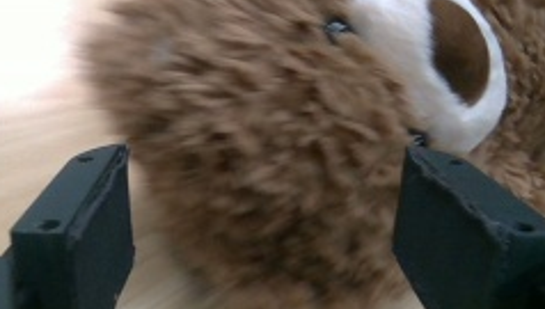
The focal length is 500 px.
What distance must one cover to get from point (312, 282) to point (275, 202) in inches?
1.28

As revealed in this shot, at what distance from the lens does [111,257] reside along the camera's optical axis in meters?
0.092

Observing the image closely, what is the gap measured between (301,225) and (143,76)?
2.83 inches

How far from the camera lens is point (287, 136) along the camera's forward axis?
0.158 meters

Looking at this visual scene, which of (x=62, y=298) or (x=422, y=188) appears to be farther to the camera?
(x=422, y=188)

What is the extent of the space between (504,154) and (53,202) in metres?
0.198

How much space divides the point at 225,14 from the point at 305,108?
0.044 metres

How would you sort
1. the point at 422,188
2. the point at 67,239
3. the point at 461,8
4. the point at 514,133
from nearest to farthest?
1. the point at 67,239
2. the point at 422,188
3. the point at 461,8
4. the point at 514,133

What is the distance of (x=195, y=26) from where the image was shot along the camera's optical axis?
0.557ft

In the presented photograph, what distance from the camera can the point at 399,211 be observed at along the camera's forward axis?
11.3 centimetres

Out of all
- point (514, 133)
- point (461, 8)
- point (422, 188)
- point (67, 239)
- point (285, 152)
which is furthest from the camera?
point (514, 133)

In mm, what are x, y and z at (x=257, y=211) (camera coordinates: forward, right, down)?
(161, -5, 19)

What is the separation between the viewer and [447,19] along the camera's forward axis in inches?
7.20

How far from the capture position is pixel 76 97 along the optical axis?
0.262m

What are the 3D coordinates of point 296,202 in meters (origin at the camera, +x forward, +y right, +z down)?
(0.160, 0.007, 0.016)

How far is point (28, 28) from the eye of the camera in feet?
0.968

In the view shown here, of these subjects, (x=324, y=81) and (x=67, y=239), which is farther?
(x=324, y=81)

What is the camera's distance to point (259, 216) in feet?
0.530

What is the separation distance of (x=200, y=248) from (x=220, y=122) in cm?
4.7

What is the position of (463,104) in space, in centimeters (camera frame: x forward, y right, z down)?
(17.9, 6.6, -1.7)

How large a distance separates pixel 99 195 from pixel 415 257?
64 millimetres

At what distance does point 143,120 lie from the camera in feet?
0.545

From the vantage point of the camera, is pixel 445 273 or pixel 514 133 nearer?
pixel 445 273
